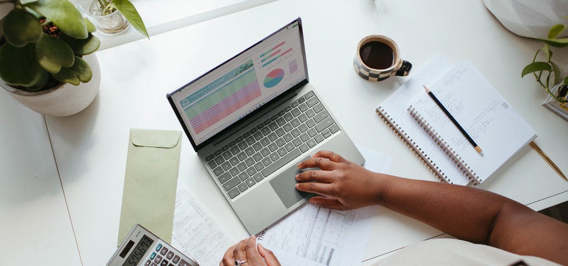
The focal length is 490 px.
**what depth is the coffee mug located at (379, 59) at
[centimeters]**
102

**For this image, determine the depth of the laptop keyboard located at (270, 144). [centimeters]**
97

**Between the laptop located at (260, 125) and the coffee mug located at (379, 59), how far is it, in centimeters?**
29

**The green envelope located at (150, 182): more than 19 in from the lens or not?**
yes

